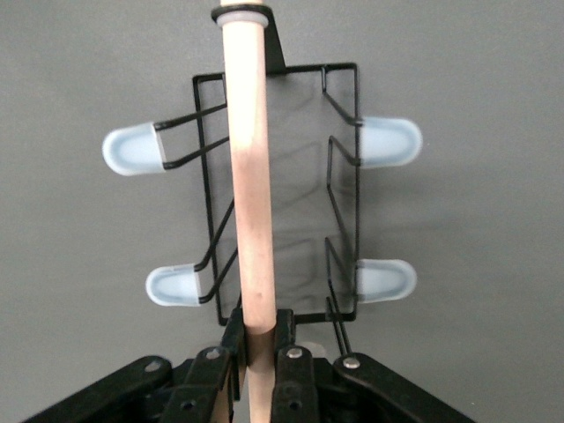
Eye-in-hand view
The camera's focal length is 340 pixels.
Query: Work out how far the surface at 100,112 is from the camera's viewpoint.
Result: 28.5 centimeters
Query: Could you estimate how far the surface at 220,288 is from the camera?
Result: 32.5 centimeters
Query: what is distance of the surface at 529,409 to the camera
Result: 35.2 centimeters
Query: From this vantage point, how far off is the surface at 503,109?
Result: 27.4 centimeters
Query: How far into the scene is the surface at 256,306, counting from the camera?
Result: 13.3 centimeters
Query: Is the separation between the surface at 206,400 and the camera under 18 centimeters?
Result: yep
